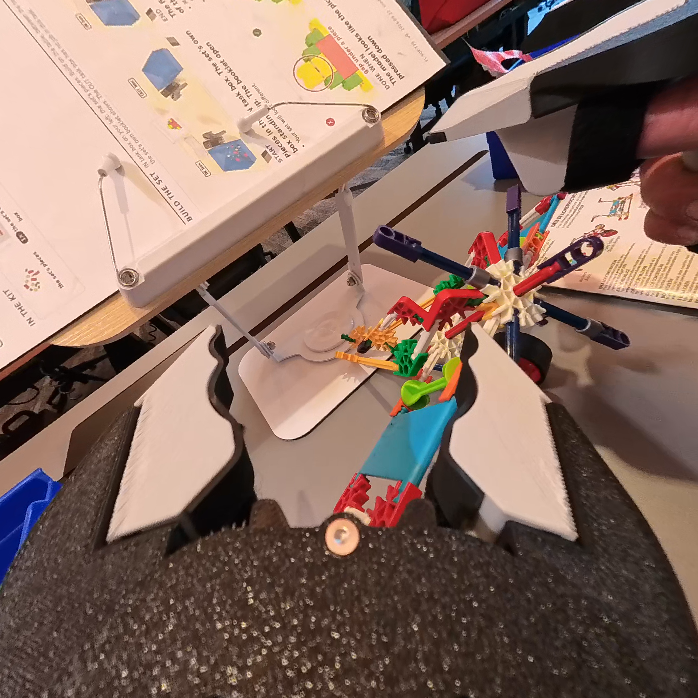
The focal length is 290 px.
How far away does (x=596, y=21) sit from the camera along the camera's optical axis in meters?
0.151

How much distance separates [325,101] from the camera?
218 millimetres

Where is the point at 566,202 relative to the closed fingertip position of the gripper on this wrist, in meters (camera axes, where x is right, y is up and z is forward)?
(0.240, 0.146, 0.171)

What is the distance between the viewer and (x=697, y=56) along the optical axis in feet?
0.281

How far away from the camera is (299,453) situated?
26.2 cm

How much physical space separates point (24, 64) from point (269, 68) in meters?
0.161

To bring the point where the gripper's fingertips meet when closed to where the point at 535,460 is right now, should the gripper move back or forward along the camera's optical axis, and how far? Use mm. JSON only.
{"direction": "back", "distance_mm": 83}

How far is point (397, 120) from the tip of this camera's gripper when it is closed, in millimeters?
180

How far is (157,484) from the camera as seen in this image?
63mm

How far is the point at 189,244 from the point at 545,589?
208mm

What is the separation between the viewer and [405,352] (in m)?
0.190

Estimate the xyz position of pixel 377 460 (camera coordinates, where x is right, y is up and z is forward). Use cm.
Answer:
(1.4, -5.5, 14.3)

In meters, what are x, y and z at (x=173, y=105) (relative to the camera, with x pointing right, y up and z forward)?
(-0.123, 0.171, 0.206)

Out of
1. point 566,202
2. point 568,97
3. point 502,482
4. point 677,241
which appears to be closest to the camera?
point 502,482

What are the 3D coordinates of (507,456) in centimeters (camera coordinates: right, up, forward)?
(3.7, -2.5, 6.9)

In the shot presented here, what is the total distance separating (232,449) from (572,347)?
25.5cm

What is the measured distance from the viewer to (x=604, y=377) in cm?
20.4

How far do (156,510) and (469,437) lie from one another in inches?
2.80

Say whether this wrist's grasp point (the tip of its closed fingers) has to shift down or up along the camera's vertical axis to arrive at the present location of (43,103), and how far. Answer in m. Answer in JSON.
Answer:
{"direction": "up", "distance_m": 0.149}

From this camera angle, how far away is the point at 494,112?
13.5 centimetres

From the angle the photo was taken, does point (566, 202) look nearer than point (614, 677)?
No

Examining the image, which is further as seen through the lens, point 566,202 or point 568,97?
point 566,202

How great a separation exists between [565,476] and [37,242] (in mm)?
292

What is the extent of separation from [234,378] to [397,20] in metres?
0.369

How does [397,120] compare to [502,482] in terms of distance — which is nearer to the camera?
[502,482]

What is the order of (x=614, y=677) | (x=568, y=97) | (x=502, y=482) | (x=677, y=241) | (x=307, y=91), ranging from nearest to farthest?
(x=614, y=677), (x=502, y=482), (x=568, y=97), (x=677, y=241), (x=307, y=91)

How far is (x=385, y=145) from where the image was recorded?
0.222 meters
